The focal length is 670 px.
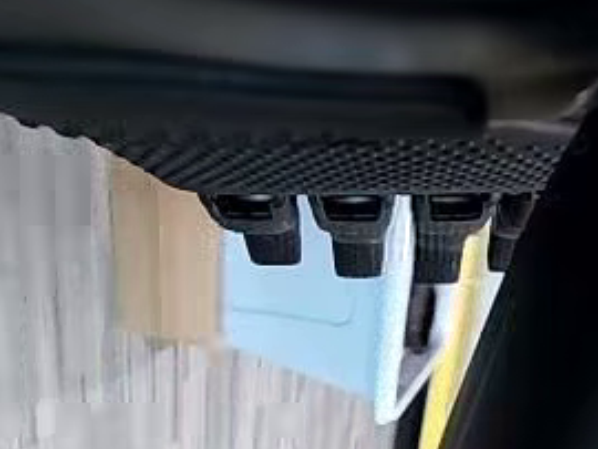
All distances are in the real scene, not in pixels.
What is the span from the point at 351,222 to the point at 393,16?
0.105 m

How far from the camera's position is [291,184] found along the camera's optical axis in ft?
0.358

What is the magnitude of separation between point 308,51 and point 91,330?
1.032m

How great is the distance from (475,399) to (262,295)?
0.941 metres

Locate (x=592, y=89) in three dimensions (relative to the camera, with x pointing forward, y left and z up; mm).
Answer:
(55, -24, 11)

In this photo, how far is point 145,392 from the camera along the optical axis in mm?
1153

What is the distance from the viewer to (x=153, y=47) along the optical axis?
0.197ft

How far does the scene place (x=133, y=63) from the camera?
0.062 metres

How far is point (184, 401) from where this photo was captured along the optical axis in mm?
1259

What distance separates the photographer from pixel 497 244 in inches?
6.49

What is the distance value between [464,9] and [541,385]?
0.104 ft

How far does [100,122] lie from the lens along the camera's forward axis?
0.238 ft

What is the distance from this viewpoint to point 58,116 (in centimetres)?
7.1

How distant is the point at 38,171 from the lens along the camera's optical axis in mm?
908

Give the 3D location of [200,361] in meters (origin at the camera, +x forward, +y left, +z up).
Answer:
(1.281, 0.184, -0.261)

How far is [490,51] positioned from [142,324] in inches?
43.02

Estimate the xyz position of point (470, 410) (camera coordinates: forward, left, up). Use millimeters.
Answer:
(65, -17, -19)
